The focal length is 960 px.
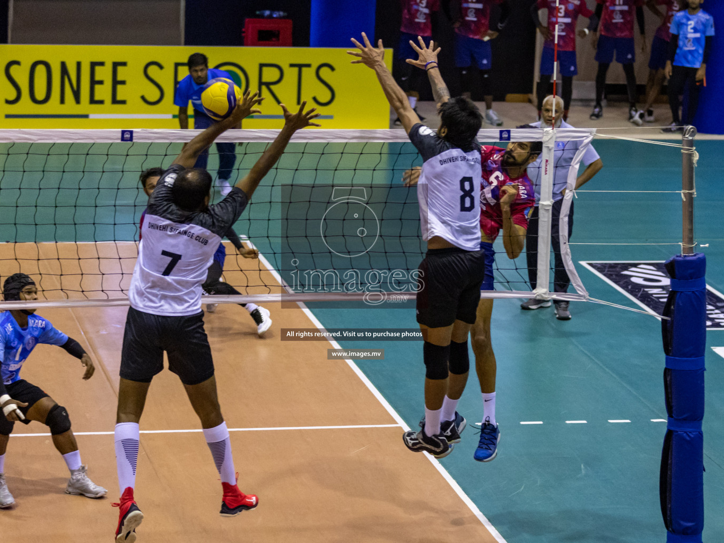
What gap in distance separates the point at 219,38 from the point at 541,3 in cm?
640

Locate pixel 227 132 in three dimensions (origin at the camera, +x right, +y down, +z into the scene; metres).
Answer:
(-0.89, -0.92, 6.36)

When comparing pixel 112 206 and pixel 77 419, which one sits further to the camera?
pixel 112 206

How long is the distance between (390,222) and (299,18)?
8.03 metres

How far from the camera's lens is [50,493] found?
6.40m

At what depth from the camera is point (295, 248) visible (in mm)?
11689

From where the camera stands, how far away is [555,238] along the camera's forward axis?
9.85 metres

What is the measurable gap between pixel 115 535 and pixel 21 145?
1211cm

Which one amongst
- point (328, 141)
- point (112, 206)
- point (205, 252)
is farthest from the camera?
point (112, 206)

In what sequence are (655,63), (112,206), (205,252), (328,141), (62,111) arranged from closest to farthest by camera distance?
(205,252)
(328,141)
(112,206)
(62,111)
(655,63)

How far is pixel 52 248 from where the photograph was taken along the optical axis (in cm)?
1134

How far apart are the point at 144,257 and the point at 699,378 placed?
10.8 ft

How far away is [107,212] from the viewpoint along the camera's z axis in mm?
12817

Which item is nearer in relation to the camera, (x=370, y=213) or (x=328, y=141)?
(x=328, y=141)

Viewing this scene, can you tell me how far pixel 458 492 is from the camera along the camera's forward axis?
659 centimetres

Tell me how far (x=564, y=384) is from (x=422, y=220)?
10.5 ft

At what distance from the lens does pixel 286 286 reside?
1014 centimetres

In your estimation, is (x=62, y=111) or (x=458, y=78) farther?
(x=458, y=78)

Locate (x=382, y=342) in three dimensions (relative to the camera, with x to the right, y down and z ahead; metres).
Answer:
(0.19, 0.67, 9.15)

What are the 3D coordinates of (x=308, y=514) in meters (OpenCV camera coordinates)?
(-0.34, 1.58, 6.24)

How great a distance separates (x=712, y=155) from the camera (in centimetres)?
1653

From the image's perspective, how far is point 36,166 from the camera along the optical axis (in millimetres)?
14555

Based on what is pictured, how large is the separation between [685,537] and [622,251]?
644cm
